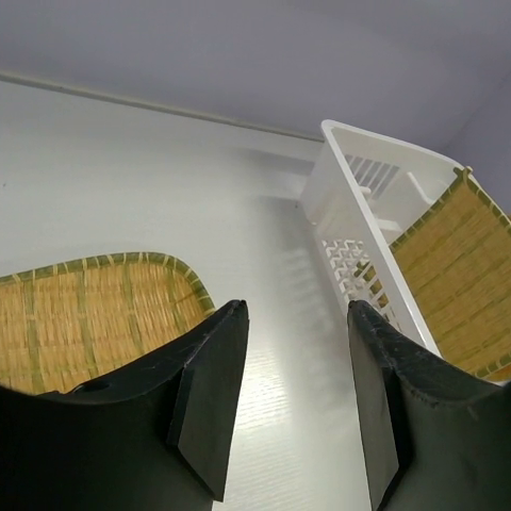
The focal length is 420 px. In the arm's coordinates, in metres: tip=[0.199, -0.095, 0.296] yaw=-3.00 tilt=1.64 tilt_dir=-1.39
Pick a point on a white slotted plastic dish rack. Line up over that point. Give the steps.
White slotted plastic dish rack: at (358, 218)
Spot straight below the gripper: (146, 497)
Gap right in the image ~ 0.146 m
Gap up in the image ~ 0.287 m
Image right, in the arm's axes = (cos(yaw), sin(yaw)) = (cos(-3.00), sin(-3.00)) = (-0.990, -0.141)
Image up, in the arm's axes = (-sin(yaw), cos(yaw)) = (0.141, -0.990)
Move = gap right * image right + gap up * image up = 0.146 * (-0.990, -0.141) + 0.287 * (0.141, -0.990) = (-0.104, -0.305) m
Goal = tip + move = (0.199, -0.095) + (-0.104, -0.305) = (0.095, -0.400) m
Distance to move = sqrt((-0.104)**2 + (-0.305)**2) = 0.322 m
Lined up before moving (within 0.02 m)? 0.322 >= 0.02, so no
